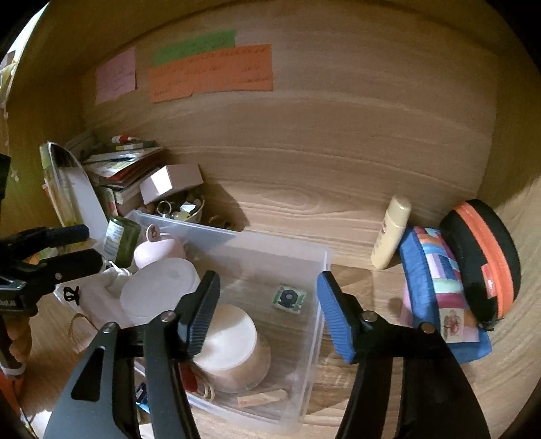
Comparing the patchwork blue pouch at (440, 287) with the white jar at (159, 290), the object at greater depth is the patchwork blue pouch.
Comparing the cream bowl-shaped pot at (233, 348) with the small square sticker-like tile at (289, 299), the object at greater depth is the small square sticker-like tile.
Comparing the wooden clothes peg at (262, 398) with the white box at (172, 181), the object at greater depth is the white box.
